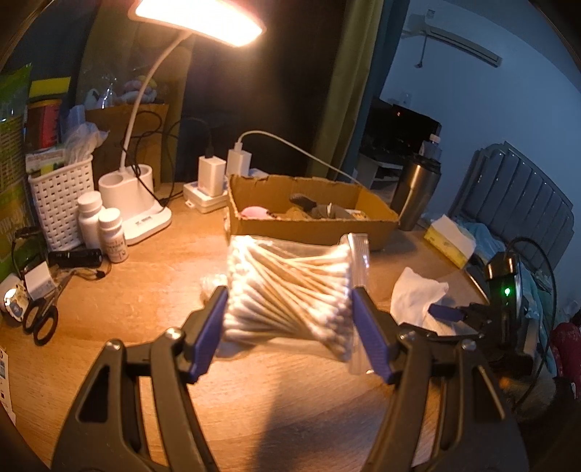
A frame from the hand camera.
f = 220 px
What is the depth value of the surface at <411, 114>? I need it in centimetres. 144 cm
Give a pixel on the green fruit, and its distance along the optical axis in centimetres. no green fruit in view
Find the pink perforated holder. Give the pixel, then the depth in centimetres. not visible
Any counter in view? yes
